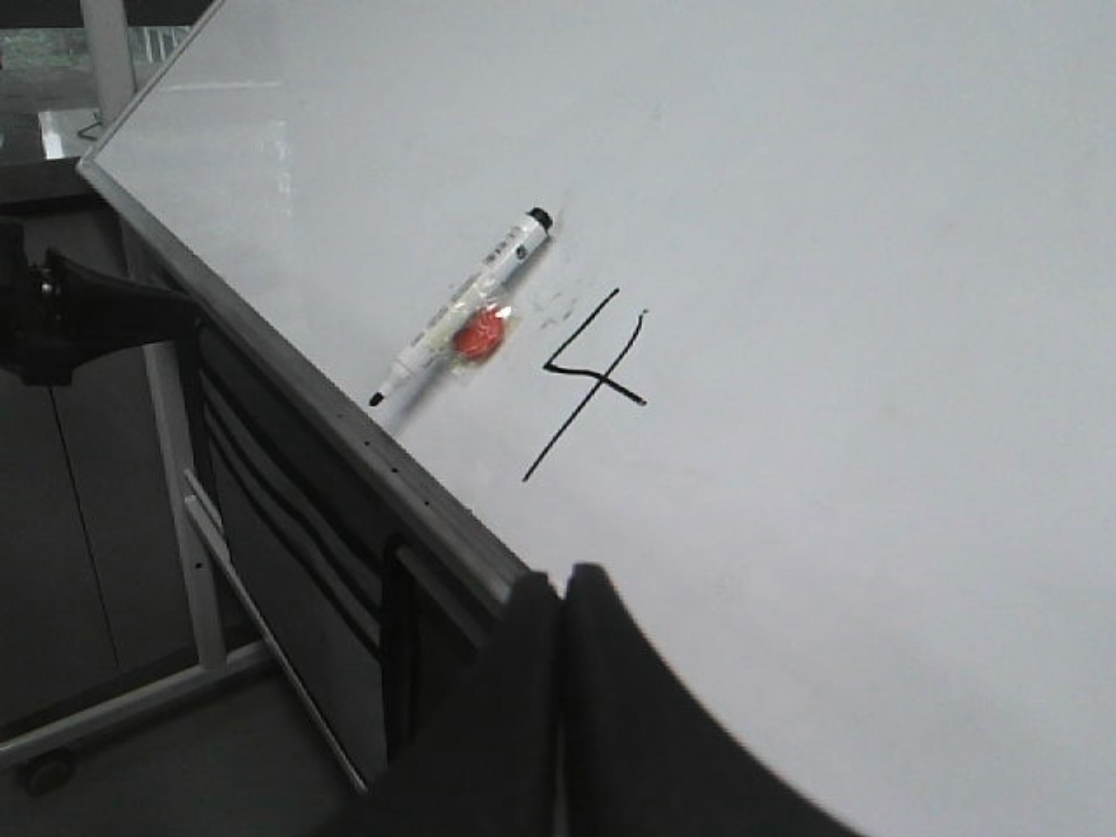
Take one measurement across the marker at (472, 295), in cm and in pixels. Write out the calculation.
Real span ~ 12.9 cm
Opposite edges: (374, 405), (547, 213)
Apparent span = sqrt((547 - 374)**2 + (405 - 213)**2) = 258 px
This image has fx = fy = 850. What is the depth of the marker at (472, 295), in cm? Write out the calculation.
Depth = focal length * real span / apparent span = 850 * 12.9 / 258 = 42.5 cm
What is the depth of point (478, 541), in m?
0.37
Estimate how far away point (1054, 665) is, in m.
0.24
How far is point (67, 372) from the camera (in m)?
0.39
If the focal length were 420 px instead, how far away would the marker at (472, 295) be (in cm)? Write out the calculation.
Depth = focal length * real span / apparent span = 420 * 12.9 / 258 = 21.0 cm
